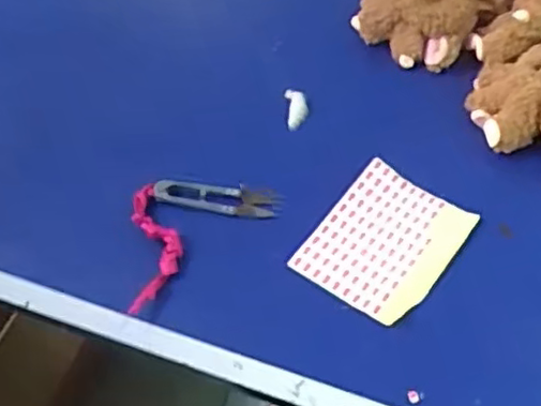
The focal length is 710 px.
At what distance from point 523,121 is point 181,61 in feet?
1.758

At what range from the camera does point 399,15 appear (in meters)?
0.650

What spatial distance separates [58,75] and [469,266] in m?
0.650

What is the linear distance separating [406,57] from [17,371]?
0.564 metres

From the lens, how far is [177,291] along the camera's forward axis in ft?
1.772

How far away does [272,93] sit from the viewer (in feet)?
3.155

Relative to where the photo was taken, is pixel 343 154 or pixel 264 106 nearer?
pixel 343 154

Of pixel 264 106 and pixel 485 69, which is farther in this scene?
pixel 264 106

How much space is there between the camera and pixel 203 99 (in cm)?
100.2

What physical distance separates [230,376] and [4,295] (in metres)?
0.181

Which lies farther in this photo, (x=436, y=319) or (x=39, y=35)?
(x=39, y=35)

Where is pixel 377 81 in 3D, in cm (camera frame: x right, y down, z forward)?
(11.4, -12.9, 74.5)

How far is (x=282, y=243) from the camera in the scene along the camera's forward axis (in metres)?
0.552

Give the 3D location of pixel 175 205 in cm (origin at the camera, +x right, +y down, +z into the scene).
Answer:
(-7.7, 0.2, 57.8)

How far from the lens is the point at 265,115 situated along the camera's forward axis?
97.8 centimetres

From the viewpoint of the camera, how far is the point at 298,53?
0.909 metres

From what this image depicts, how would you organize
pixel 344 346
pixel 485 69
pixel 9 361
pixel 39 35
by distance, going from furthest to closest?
pixel 39 35, pixel 9 361, pixel 485 69, pixel 344 346

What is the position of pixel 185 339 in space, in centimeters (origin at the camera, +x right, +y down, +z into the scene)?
(-6.0, 9.7, 51.3)

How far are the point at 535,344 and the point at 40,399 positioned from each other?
59.2cm

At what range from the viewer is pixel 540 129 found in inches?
22.63

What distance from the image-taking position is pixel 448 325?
0.505m

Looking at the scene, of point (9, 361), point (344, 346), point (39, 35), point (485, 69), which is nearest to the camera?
point (344, 346)

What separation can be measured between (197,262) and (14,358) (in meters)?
0.391
